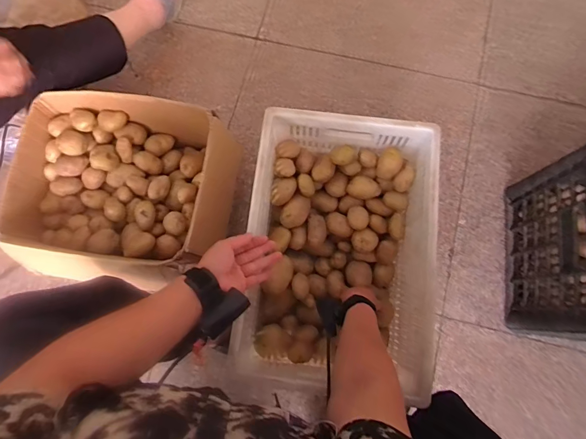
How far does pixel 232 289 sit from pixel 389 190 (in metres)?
0.42

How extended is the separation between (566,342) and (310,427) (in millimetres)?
867

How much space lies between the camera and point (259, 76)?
1.04m

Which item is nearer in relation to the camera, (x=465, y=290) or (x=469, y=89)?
(x=465, y=290)

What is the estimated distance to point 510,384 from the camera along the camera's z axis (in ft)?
2.89

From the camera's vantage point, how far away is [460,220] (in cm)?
95.9

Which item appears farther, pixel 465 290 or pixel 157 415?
pixel 465 290

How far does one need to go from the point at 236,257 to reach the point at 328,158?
31.0cm

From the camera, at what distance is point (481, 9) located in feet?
3.55

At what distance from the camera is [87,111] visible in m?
0.84

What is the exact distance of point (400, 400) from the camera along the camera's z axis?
0.46 metres

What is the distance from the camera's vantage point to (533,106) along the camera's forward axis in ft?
3.31

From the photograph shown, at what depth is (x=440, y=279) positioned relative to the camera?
3.035 feet

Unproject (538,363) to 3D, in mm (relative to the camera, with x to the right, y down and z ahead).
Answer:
(584, 343, 901)

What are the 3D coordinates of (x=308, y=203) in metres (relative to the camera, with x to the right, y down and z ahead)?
(0.034, -0.034, 0.811)

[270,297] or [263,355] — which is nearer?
[263,355]

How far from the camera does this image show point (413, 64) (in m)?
1.04

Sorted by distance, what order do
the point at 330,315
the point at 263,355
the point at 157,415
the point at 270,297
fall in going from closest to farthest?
the point at 157,415
the point at 330,315
the point at 263,355
the point at 270,297

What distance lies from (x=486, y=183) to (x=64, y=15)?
45.20 inches

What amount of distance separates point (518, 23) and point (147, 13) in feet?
3.31

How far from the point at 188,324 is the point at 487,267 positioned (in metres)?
0.77

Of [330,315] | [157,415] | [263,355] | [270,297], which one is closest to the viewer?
[157,415]

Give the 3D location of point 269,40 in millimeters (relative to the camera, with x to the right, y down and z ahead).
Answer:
(-65, -503, 1066)
